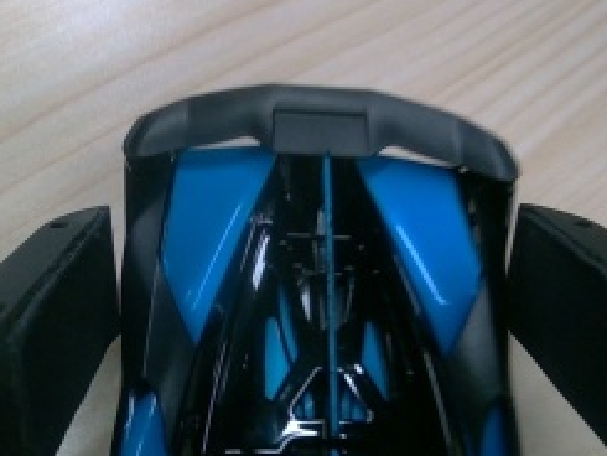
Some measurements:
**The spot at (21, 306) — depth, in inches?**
Roughly 2.4 inches

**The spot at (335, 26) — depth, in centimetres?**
Roughly 15.1 centimetres

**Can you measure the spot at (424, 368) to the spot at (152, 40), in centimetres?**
Roughly 10.9 centimetres

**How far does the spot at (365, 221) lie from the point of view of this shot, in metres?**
Roughly 0.082 metres

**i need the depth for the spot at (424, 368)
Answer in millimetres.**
Roughly 77 millimetres

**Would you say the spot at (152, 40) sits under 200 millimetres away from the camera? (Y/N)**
Y

